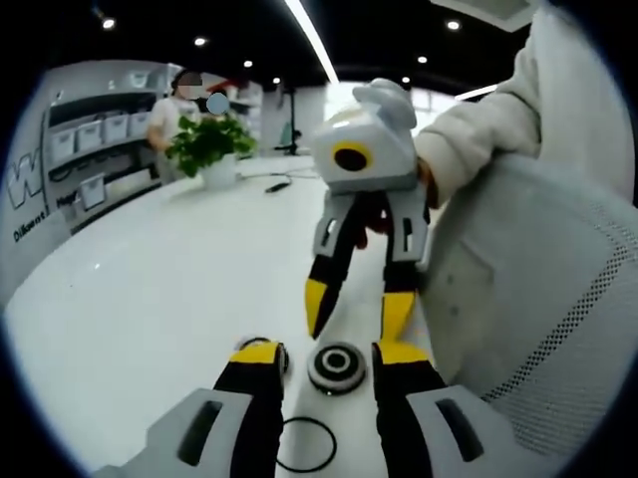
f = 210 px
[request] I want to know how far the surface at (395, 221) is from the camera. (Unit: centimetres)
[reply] ~15.3 cm
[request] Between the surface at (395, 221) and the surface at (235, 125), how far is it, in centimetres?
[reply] ~74.0 cm
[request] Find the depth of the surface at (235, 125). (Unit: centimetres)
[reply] ~63.5 cm
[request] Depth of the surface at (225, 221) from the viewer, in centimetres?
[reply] ~41.5 cm
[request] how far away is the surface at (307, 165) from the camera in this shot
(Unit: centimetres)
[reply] ~115.9 cm
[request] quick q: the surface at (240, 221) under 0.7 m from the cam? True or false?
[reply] true
